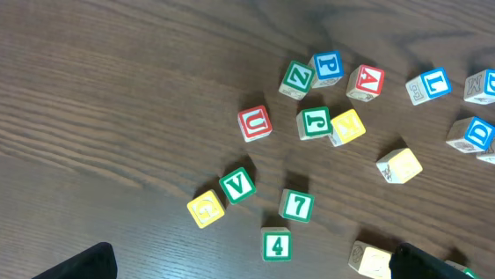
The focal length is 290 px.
- Find the true width of the yellow block near (349, 128). Measure in centimeters. Roughly is fine.
- around 3 centimeters
